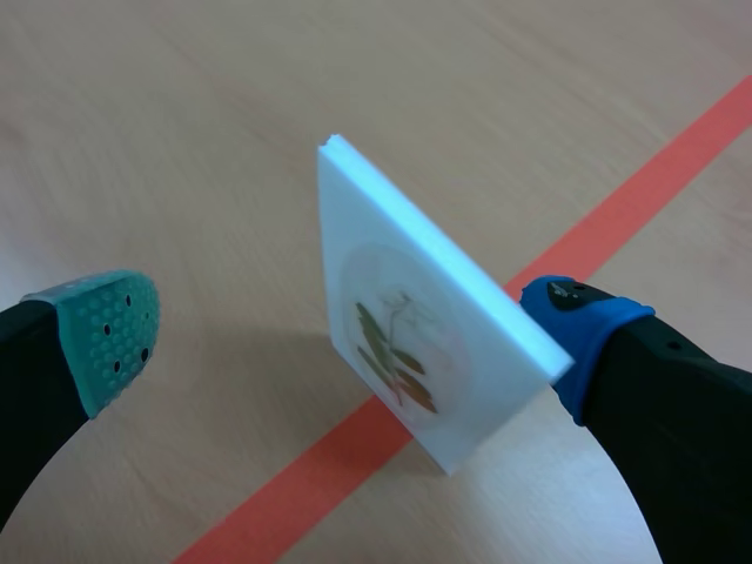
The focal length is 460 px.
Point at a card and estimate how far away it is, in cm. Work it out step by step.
Location: (411, 341)
Edge pixels: (321, 227), (510, 416)
Size in pixels = sqrt((510 - 321)^2 + (416 - 227)^2) = 267 px
Real size: about 5.5 cm
Depth = focal length * real size / size in pixels = 460 * 5.5 / 267 = 9.5 cm
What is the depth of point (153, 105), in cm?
22.7
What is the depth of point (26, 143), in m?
0.21
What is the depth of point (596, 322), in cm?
8.9
